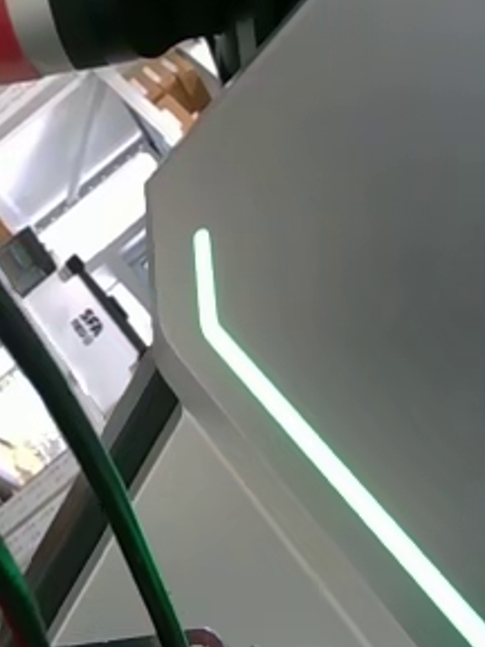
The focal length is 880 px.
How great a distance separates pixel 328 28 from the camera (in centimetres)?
17.2

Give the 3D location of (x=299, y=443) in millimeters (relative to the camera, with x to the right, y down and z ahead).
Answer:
(9, 21, 155)

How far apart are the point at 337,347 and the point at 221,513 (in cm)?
4.4

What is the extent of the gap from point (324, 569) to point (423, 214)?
2.50 inches

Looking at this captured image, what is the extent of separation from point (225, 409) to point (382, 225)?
44 mm

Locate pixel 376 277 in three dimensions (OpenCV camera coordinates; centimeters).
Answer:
(2.3, -0.8, 15.6)

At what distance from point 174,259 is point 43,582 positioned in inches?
3.28

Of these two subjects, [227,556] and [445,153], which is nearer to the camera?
[445,153]

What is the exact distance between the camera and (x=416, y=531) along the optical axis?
14.3 centimetres

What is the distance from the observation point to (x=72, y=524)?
205 mm

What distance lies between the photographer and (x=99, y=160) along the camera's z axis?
372.2cm

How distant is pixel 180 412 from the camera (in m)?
0.189

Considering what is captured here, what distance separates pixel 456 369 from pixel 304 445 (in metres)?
0.029

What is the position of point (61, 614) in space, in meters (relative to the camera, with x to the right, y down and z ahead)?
(-0.040, 0.065, 0.195)

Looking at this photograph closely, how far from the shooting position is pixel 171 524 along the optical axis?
0.183m

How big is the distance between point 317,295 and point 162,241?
1.59 inches

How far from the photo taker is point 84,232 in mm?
3752

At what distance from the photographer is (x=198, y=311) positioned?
0.572 ft

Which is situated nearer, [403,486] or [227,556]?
[403,486]

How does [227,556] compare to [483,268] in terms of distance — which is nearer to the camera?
[483,268]

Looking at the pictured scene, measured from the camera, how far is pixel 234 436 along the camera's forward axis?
0.167m
